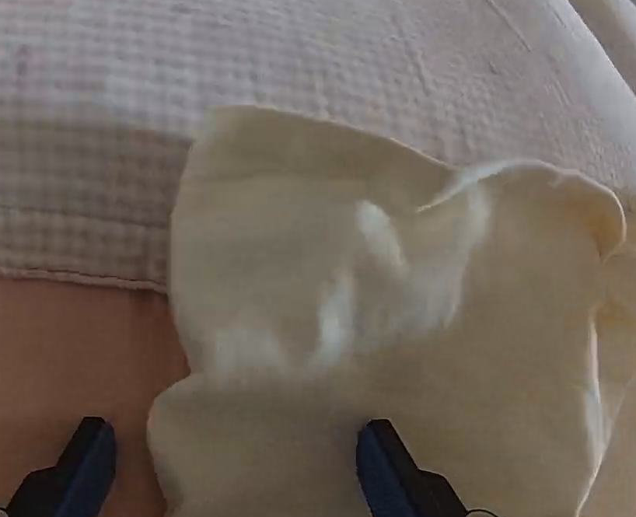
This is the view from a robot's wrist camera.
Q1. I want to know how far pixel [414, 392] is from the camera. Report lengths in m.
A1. Approx. 0.137 m.

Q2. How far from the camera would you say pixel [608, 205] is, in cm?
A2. Approx. 17.2 cm.

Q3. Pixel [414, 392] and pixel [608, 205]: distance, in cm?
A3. Approx. 11.7 cm.

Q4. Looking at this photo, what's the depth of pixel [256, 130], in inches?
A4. Approx. 5.2 in.

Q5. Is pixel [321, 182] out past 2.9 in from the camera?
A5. Yes.

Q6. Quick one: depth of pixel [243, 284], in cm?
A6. Approx. 12.2 cm.

